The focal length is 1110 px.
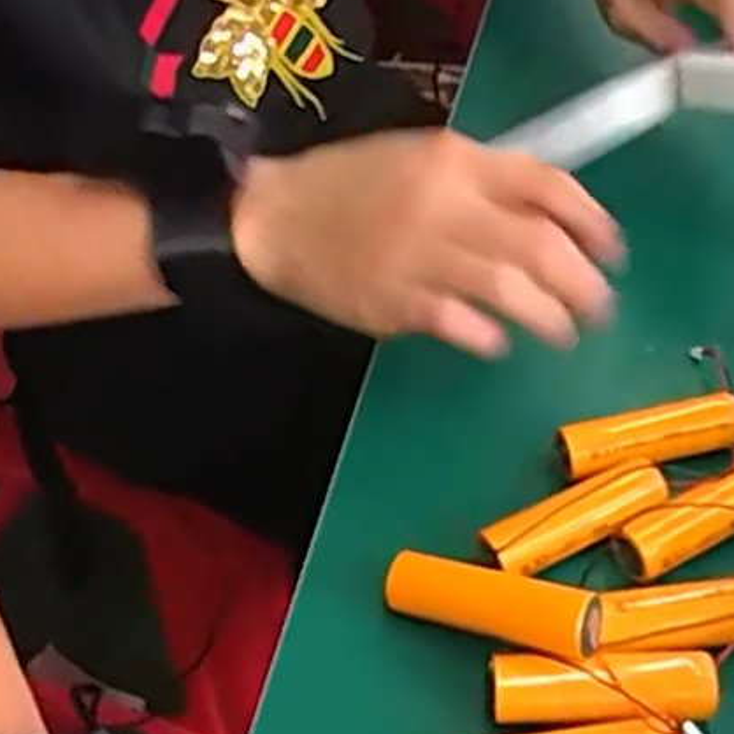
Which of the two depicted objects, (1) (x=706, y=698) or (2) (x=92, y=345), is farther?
(2) (x=92, y=345)

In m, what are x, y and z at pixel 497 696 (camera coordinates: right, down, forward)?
(0.042, 0.105, 0.353)

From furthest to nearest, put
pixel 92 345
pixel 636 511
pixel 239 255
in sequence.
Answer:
pixel 92 345
pixel 239 255
pixel 636 511

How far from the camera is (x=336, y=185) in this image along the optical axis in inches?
16.70

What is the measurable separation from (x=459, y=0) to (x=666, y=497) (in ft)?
3.34

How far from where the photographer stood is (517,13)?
674 mm

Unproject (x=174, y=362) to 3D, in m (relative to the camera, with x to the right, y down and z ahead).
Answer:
(-0.107, -0.002, 0.620)

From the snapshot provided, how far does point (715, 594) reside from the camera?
0.37m

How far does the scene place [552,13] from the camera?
66.8cm

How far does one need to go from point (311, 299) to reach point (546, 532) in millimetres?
128

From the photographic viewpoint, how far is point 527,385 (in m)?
0.45

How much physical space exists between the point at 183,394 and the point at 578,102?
0.937 feet

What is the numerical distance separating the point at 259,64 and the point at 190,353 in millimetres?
159

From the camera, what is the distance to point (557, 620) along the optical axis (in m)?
0.36

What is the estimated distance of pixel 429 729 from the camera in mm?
371

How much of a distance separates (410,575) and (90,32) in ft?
0.98

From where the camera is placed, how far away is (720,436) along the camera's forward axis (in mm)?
418

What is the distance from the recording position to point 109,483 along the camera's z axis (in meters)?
0.73

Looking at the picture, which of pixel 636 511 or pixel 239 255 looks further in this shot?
pixel 239 255

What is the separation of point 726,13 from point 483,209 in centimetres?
17.6

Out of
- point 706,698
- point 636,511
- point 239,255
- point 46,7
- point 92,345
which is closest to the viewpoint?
point 706,698

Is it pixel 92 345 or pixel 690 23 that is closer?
pixel 690 23

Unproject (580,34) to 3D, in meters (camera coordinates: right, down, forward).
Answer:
(0.125, -0.195, 0.647)
